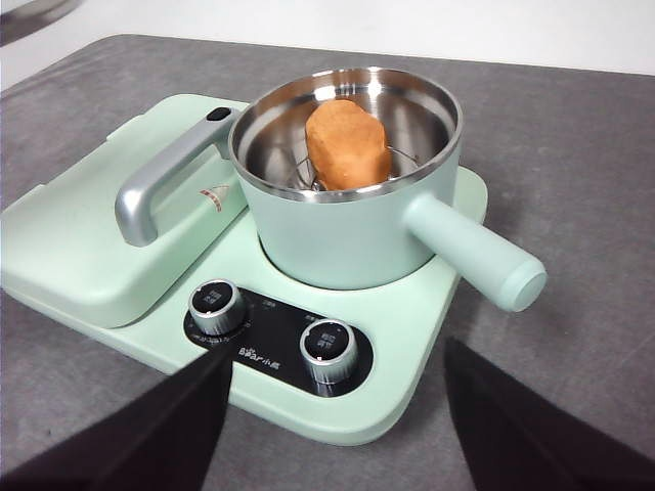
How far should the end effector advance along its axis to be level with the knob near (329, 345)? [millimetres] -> 125 mm
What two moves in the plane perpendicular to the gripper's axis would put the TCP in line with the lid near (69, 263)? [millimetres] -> 188 mm to the left / 58 mm down
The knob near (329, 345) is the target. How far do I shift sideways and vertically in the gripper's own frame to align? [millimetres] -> 5 mm to the left / 80 mm down
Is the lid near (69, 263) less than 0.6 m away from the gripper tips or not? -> Yes
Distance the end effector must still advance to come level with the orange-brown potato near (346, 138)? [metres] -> 0.207 m
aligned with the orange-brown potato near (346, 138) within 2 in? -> Yes
